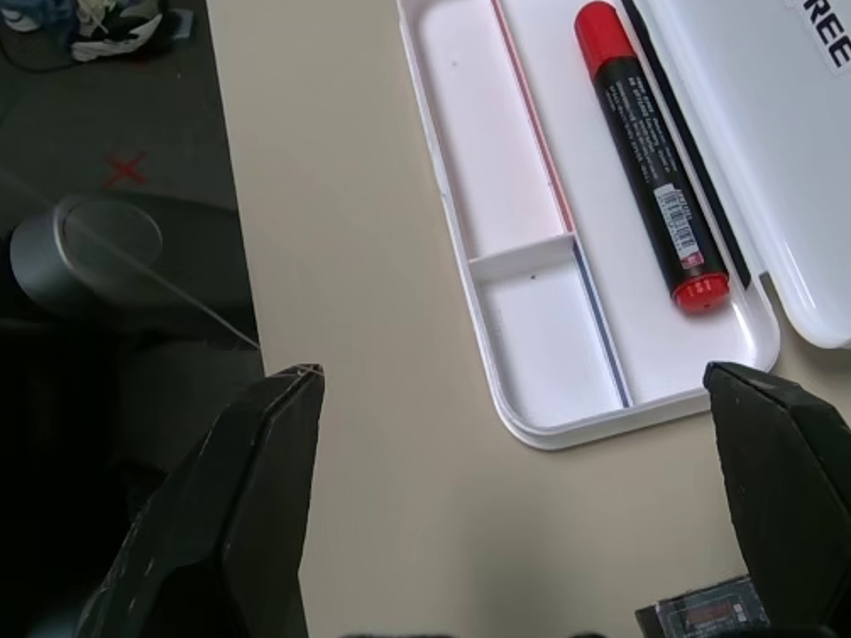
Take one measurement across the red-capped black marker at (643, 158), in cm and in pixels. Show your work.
True size ~ 1.7 cm
Endpoints: (625, 167), (674, 146)
Size in pixels = sqrt((674 - 625)**2 + (167 - 146)**2) = 53 px
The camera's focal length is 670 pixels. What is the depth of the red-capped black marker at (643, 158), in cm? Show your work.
Depth = focal length * true size / size in pixels = 670 * 1.7 / 53 = 21.5 cm
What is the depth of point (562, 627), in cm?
19.0
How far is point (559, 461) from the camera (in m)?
0.207
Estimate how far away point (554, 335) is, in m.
0.217
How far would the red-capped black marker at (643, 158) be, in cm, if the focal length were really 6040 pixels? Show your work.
Depth = focal length * true size / size in pixels = 6040 * 1.7 / 53 = 193.7 cm
